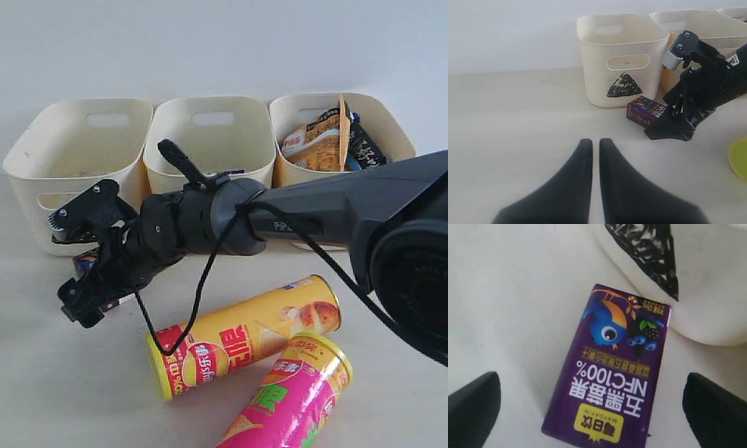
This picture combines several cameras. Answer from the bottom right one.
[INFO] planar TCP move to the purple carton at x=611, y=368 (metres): 0.01 right / 0.01 up
